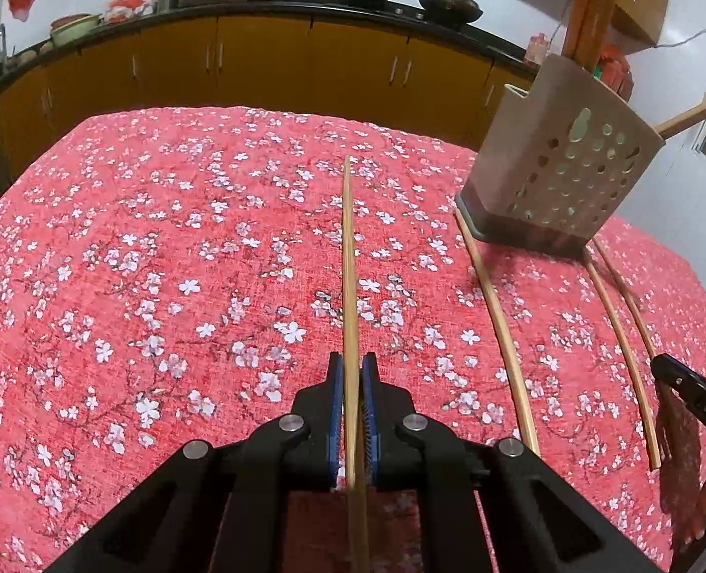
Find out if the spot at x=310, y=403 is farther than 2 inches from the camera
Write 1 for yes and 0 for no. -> 1
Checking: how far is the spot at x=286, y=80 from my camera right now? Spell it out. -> Forty inches.
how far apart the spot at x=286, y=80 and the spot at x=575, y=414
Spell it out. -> Fifty-two inches.
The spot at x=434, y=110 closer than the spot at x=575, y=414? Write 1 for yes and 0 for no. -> 0
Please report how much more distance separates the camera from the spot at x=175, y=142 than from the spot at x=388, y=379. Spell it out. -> Four inches.
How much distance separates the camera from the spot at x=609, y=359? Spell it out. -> Six inches.
